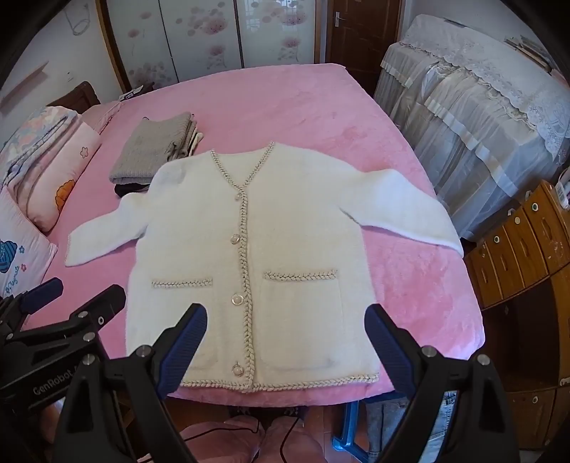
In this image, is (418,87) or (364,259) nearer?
(364,259)

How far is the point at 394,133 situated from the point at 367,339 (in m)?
0.658

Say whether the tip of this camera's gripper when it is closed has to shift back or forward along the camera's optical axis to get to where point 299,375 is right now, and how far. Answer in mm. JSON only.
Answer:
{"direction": "forward", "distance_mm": 181}

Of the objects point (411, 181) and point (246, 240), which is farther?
point (411, 181)

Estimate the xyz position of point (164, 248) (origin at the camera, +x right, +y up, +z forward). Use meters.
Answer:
(-0.265, -0.010, 0.427)

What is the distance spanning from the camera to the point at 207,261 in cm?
40.9

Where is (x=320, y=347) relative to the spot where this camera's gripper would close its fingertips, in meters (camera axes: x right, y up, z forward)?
(0.057, -0.133, 0.200)

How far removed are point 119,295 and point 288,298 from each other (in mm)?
293

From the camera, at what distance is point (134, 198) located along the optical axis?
490 mm

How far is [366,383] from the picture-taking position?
308mm

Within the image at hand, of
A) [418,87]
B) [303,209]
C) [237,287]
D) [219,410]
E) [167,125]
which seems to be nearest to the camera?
[237,287]

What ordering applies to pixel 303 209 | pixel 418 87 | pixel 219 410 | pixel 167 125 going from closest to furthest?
pixel 303 209, pixel 167 125, pixel 219 410, pixel 418 87

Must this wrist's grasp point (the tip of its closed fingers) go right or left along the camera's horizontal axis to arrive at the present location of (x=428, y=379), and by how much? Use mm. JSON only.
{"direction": "right", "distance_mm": 54}

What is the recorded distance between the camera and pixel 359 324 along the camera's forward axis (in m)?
0.342

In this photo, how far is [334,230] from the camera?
1.419ft

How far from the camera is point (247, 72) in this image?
1027mm

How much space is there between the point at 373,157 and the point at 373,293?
1.303 feet

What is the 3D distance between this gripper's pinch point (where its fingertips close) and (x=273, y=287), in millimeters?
256

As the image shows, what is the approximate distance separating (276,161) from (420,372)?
55.0 cm

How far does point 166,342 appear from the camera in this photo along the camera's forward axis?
0.257ft

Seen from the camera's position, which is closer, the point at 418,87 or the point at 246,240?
the point at 246,240

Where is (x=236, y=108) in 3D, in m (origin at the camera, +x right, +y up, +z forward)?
(-0.200, 0.552, 0.752)

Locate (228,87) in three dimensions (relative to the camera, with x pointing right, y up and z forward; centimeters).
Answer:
(-29.5, 82.0, 90.4)

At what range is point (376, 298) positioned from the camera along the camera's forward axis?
36.5 centimetres

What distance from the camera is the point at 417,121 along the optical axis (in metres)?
0.937

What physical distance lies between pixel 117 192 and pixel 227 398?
65.4 centimetres

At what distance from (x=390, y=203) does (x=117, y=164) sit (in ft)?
2.524
